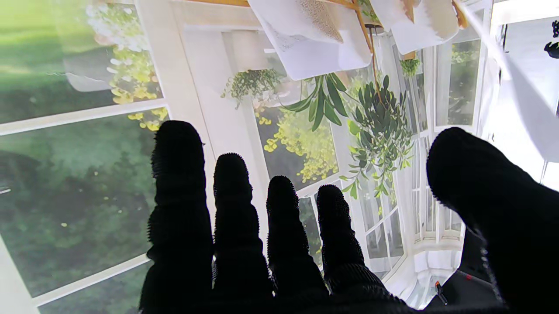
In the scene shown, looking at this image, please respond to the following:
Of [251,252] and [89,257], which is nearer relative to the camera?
[251,252]

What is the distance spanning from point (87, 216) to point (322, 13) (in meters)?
0.56

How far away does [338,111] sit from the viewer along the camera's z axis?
54.9 cm

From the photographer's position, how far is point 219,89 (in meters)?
0.39

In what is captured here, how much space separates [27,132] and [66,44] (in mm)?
117

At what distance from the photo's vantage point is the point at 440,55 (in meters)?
0.92

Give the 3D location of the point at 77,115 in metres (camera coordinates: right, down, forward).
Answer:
(-0.264, -0.050, 0.300)

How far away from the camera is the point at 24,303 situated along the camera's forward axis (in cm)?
29.1

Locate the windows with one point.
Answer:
(87, 131)

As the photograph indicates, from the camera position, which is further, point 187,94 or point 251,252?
point 187,94

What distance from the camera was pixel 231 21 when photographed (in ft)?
1.32

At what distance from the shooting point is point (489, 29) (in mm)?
846

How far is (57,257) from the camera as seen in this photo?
301 mm

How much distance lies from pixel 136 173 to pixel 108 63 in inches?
5.96

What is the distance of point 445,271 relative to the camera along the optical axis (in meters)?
0.94

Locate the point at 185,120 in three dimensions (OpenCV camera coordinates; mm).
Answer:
(-154, -54, 371)

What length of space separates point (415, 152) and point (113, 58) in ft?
2.81

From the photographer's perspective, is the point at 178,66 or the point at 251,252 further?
the point at 178,66
